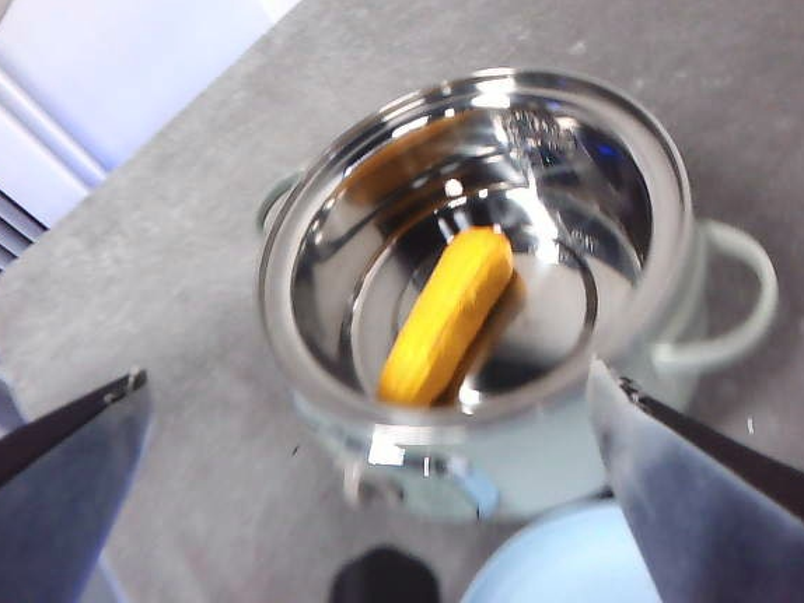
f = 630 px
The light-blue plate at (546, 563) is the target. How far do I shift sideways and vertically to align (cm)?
9.3 cm to the right, 20.1 cm down
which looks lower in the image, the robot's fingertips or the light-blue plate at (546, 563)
the light-blue plate at (546, 563)
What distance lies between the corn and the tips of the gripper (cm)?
23.8 cm
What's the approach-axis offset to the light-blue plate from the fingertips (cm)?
14.4 cm
